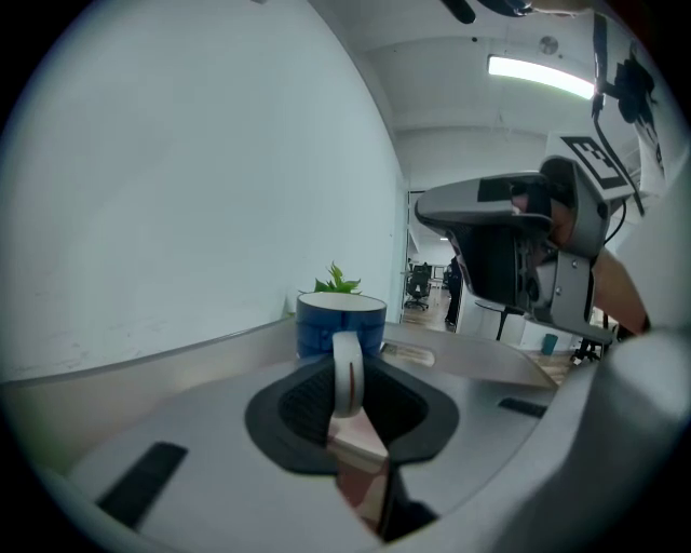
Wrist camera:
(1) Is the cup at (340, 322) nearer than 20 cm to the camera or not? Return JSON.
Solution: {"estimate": true}
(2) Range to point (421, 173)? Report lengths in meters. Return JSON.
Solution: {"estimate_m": 2.169}
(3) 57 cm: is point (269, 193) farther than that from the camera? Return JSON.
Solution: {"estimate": false}
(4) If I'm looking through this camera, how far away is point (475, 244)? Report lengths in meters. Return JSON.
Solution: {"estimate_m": 0.119}
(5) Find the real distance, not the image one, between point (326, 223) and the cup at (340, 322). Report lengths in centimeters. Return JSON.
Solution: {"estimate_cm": 58.7}
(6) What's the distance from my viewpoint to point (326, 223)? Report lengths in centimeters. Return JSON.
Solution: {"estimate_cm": 63.1}
